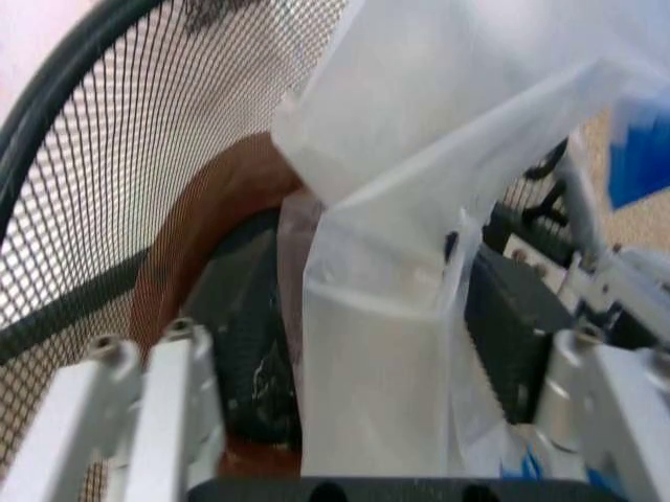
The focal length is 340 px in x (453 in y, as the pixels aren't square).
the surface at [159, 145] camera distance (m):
0.406
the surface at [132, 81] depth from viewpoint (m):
0.337
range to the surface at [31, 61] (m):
0.295
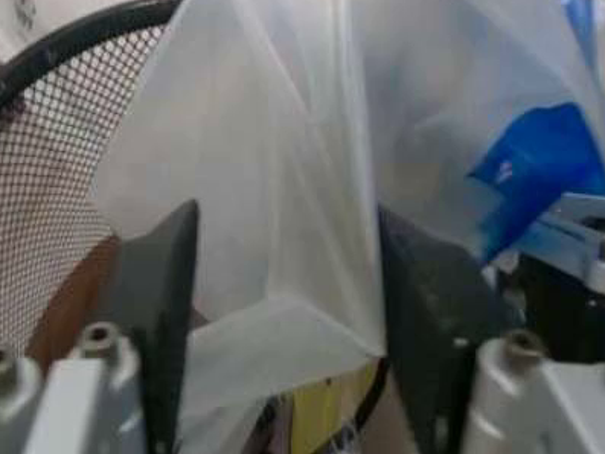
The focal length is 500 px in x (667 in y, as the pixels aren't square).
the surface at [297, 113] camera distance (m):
0.134
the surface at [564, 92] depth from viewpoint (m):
0.150
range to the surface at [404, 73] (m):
0.144
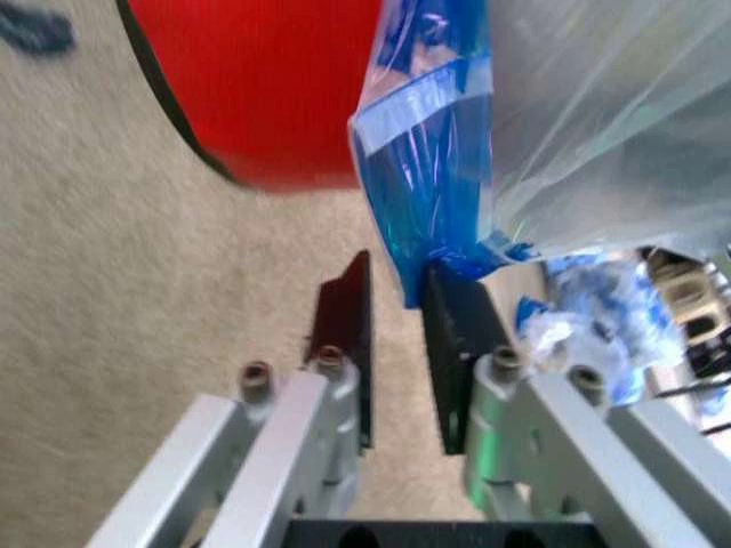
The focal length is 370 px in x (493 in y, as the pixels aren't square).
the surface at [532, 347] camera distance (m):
0.869
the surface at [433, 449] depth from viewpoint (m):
0.563
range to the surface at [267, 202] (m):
0.483
